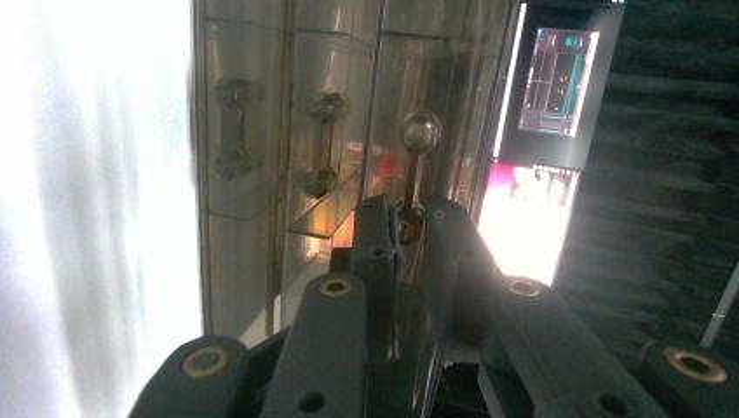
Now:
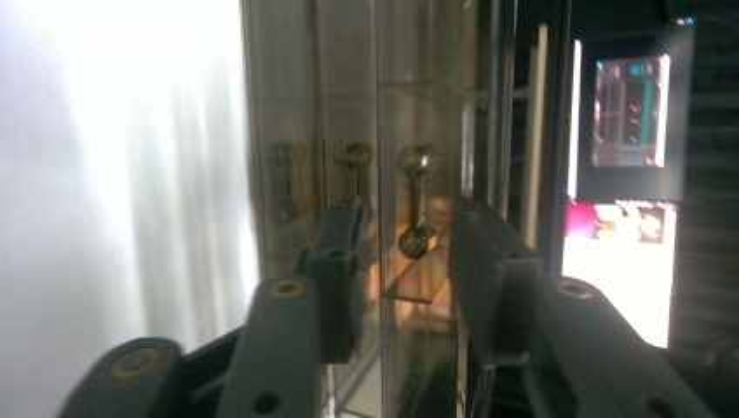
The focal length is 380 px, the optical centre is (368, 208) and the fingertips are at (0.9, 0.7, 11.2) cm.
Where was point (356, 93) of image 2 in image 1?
[342, 31]
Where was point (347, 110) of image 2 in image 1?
[324, 48]
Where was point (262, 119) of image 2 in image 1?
[211, 43]
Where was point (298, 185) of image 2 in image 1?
[253, 132]
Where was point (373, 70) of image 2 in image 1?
[372, 12]
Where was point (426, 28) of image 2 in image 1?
out of view
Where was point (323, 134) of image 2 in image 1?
[291, 74]
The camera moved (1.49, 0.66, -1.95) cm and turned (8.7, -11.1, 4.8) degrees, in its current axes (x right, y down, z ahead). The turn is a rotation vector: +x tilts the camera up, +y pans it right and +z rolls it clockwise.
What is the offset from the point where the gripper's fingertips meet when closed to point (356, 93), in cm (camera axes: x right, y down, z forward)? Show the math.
In image 1: (342, 31)
Lens distortion: small
Corrected for the turn = (342, 31) rotated by (-8.7, 11.1, -4.8) degrees = (404, 96)
Parallax in x = 404 - 356 = 48 px
Pixels from centre = 404 - 368 = 36 px
Depth = (focal length · move right - pixels from centre · move ahead) / parallax = (380 · 1.49 - 36 · (-1.95)) / 48 = (566.2 - (-70.2)) / 48 = 636.4 / 48 = 13.3 cm
Right of the camera = (x - centre x) · depth / focal length = (356 - 368) · 13.3 / 380 = -0.4 cm
Down from the camera = (y - centre y) · depth / focal length = (93 - 208) · 13.3 / 380 = -4.0 cm
From the fingertips = (right, down, depth) - fingertips = (-0.4, -4.0, 13.3) - (0.9, 0.7, 11.2) = (-1.3, -4.7, 2.1) cm
Between the fingers? no
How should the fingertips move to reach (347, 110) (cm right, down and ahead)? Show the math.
In image 1: (324, 48)
Lens distortion: small
Corrected for the turn = (324, 48) rotated by (-8.7, 11.1, -4.8) degrees = (388, 114)
Parallax in x = 388 - 347 = 41 px
Pixels from centre = 388 - 368 = 20 px
Depth = (focal length · move right - pixels from centre · move ahead) / parallax = (380 · 1.49 - 20 · (-1.95)) / 41 = (566.2 - (-39)) / 41 = 605.2 / 41 = 14.8 cm
Right of the camera = (x - centre x) · depth / focal length = (347 - 368) · 14.8 / 380 = -0.8 cm
Down from the camera = (y - centre y) · depth / focal length = (110 - 208) · 14.8 / 380 = -3.8 cm
From the fingertips = (right, down, depth) - fingertips = (-0.8, -3.8, 14.8) - (0.9, 0.7, 11.2) = (-1.7, -4.5, 3.6) cm
Between the fingers? no
